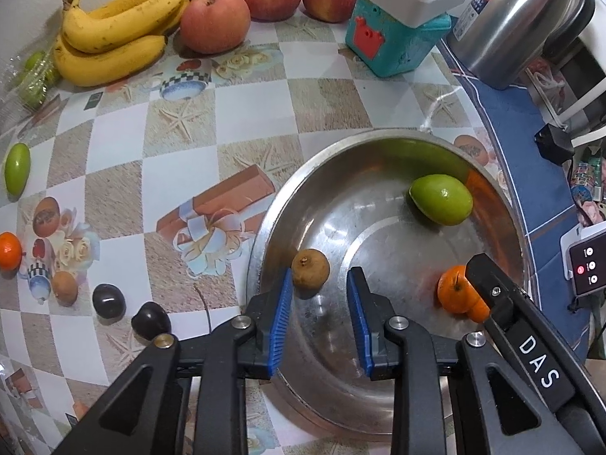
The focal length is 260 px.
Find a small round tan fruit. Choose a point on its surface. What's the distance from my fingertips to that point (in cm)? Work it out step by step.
Where the fingertips would meet: at (315, 272), depth: about 13.1 cm
Small round tan fruit: at (311, 269), depth: about 15.1 cm
Forward = object depth - fingertip depth = 15.1 - 13.1 = 2.0 cm
Right of the fingertips: about -0.3 cm
Down from the fingertips: about 0.3 cm
Total distance = sqrt(forward^2 + right^2 + down^2) = sqrt(2.0^2 + (-0.3)^2 + 0.3^2) = 2.0 cm
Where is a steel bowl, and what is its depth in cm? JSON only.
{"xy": [348, 206], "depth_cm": 19.4}
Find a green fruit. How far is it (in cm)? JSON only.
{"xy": [439, 196], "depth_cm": 18.0}
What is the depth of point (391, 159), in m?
0.196
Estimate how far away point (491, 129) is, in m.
0.257
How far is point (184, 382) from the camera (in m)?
0.057
